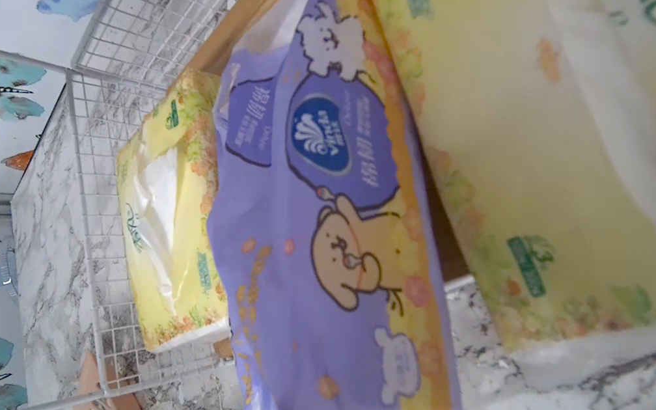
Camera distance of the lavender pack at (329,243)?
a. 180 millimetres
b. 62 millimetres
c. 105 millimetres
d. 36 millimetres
c.
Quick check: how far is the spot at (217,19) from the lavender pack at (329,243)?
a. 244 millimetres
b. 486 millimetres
a.
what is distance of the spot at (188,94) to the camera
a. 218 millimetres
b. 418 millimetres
a.
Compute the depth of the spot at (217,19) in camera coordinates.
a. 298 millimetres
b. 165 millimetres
a.
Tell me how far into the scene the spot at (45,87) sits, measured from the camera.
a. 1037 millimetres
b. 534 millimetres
b.
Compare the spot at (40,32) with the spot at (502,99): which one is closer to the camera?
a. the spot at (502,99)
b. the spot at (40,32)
a.
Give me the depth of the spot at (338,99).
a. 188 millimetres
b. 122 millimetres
b.
